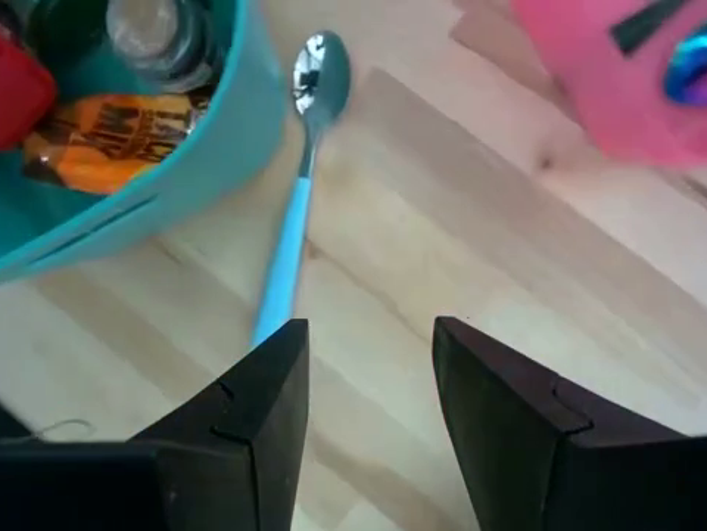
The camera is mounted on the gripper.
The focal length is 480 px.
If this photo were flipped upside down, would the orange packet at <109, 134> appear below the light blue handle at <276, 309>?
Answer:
Yes.
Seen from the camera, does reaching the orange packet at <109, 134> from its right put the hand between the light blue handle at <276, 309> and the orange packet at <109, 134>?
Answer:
Yes.
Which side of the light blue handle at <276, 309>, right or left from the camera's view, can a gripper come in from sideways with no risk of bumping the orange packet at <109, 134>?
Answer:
Right.
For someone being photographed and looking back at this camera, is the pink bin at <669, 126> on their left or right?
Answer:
Left.
